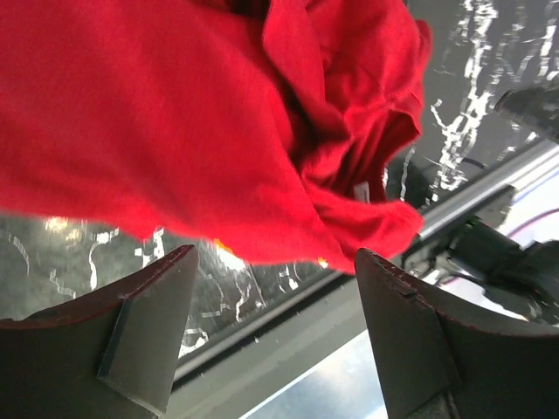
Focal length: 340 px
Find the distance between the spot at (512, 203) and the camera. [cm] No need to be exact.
approximately 48 cm
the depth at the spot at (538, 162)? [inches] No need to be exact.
approximately 19 in
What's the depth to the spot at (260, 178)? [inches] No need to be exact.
approximately 6 in
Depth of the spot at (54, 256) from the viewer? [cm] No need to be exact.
approximately 20 cm
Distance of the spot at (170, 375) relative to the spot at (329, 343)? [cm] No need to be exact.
approximately 34 cm
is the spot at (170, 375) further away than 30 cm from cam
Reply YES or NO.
NO
